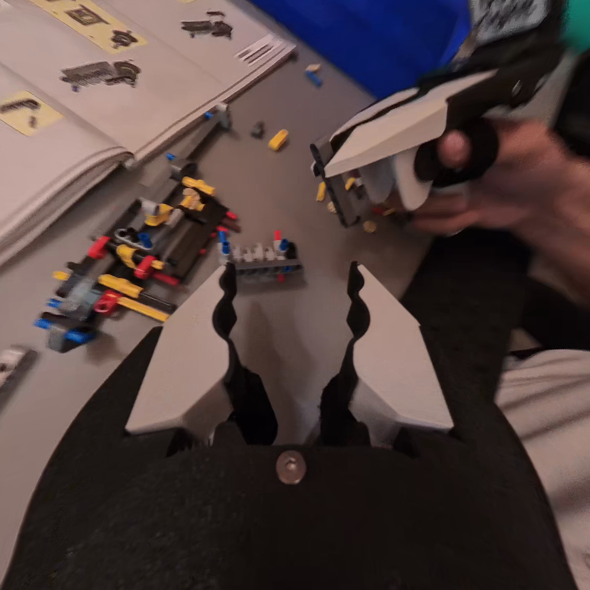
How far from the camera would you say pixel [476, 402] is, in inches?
Close to 2.6 in.
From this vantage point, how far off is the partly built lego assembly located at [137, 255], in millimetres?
The depth is 147 mm.
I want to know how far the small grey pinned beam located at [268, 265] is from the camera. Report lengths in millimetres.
I'd estimate 170 mm.
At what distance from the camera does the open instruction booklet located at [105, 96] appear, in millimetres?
202 mm from the camera.
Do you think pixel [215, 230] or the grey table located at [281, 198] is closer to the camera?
Going with pixel [215, 230].
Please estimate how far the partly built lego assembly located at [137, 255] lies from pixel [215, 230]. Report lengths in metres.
0.060 m
